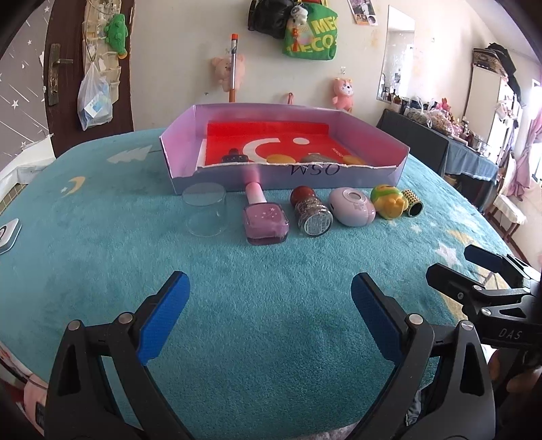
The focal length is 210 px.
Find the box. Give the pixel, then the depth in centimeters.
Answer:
[338,174], 23.1 centimeters

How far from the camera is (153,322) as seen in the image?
67 mm

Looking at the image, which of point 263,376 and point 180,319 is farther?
point 180,319

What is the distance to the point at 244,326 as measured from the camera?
114 millimetres

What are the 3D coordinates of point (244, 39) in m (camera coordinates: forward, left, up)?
(0.903, 0.149, 1.042)

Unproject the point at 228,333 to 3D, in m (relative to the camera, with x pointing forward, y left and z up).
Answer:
(0.109, 0.025, -0.070)

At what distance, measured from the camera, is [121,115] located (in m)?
0.928

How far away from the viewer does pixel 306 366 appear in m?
0.096

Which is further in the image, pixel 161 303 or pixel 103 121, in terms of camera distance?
pixel 103 121

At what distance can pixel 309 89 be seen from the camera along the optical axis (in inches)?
46.26

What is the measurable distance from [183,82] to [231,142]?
107.1cm

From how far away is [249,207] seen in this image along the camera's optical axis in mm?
179

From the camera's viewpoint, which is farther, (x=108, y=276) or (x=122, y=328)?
(x=108, y=276)

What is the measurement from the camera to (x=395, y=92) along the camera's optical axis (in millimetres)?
1220

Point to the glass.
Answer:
(204, 213)

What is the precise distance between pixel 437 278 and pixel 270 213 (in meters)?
0.145

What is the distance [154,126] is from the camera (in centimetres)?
115.7

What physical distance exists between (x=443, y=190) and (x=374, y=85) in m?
1.333

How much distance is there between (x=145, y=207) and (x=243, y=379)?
18.7cm

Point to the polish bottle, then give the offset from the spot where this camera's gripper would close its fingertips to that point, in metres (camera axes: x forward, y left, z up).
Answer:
(264, 218), offset (0.038, 0.003, 0.033)
